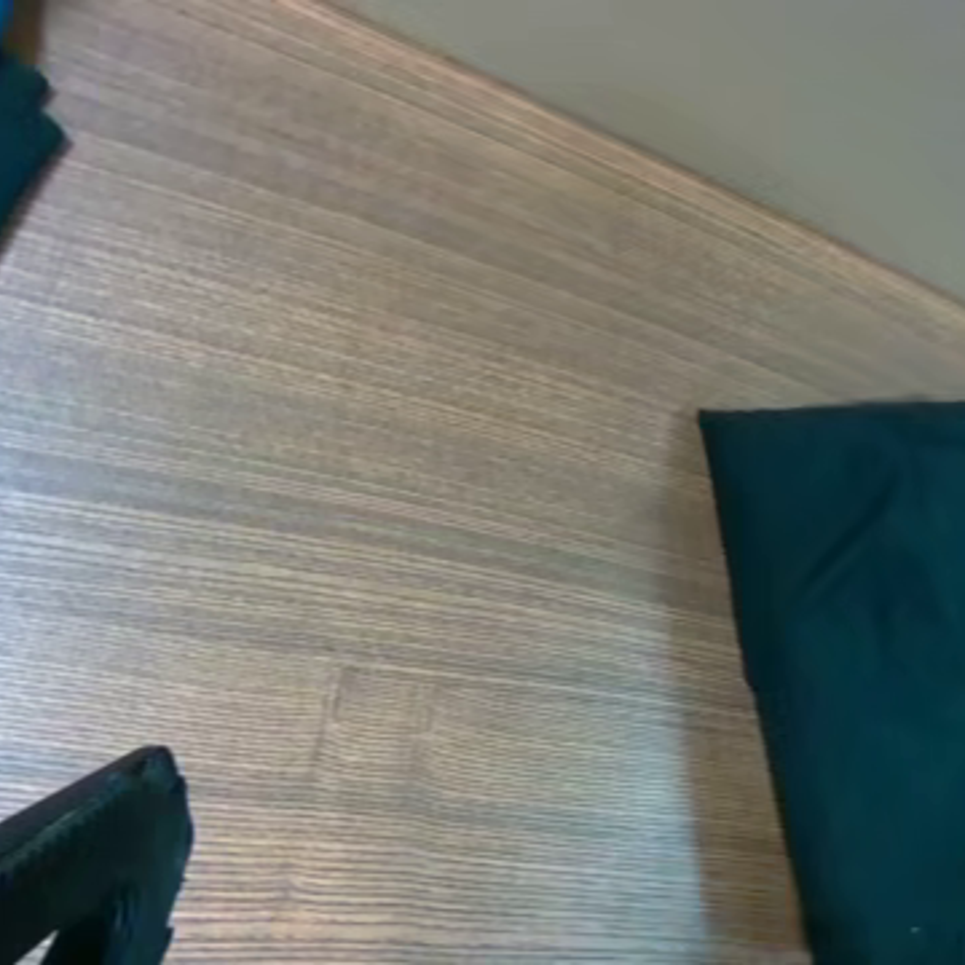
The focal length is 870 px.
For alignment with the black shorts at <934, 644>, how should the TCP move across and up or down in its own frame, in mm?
155 mm right, then 184 mm down.
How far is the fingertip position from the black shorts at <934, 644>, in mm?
365 mm.
